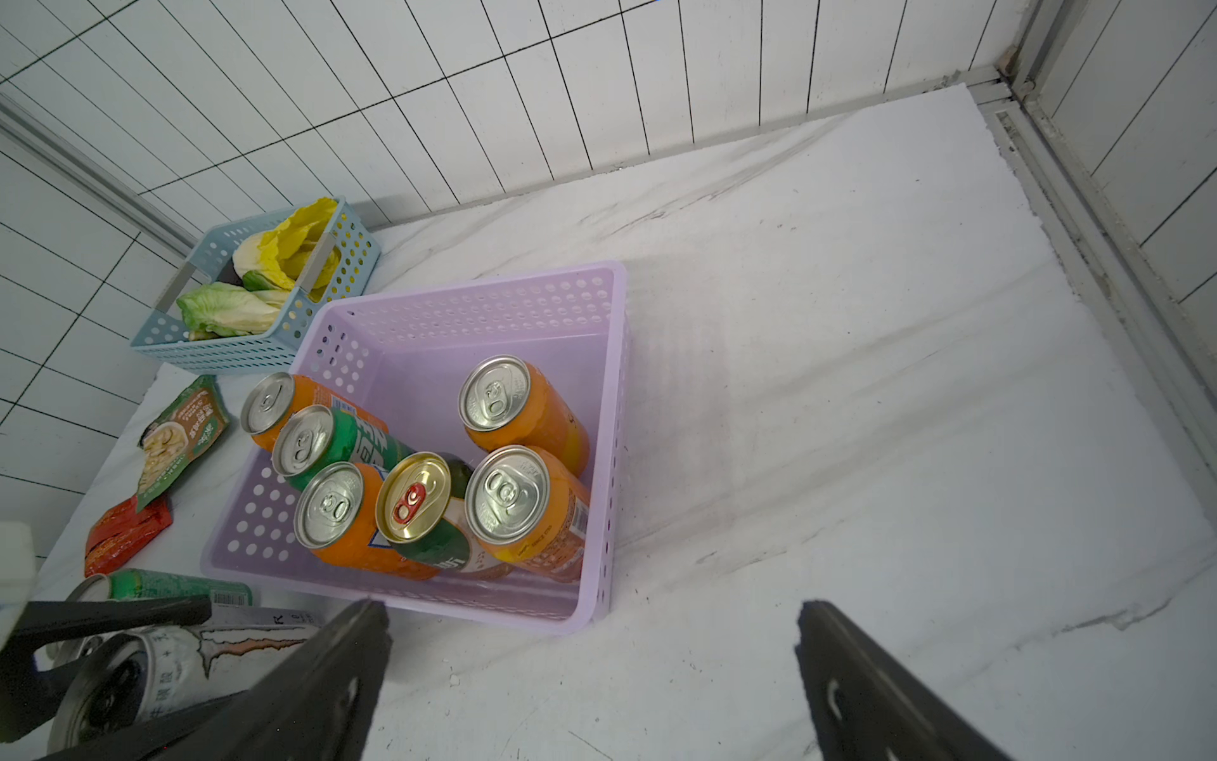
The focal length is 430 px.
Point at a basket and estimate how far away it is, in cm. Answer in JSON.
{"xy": [395, 350], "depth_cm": 50.4}
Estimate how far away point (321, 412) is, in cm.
33.1
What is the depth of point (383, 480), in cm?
29.7
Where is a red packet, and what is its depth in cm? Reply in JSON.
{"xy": [124, 529], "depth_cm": 50.1}
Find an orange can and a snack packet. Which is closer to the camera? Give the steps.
Orange can: at (526, 498), depth ≈ 24.3 cm
Snack packet: at (192, 421), depth ≈ 55.2 cm
Compare the depths: 24.3 < 55.2
Answer: orange can
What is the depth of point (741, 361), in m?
0.364
